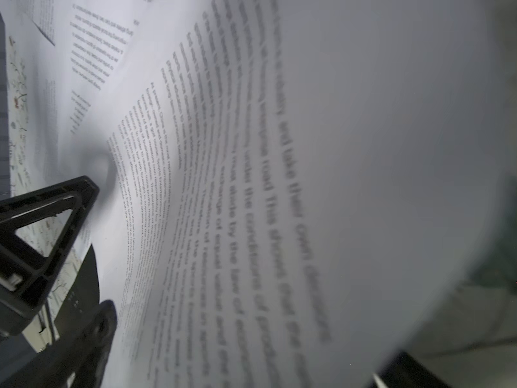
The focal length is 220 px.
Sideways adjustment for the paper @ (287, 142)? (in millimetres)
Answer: For the paper @ (287, 142): 28 millimetres to the right.
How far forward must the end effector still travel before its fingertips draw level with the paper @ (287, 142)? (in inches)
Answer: 1.2 inches from the fingertips.
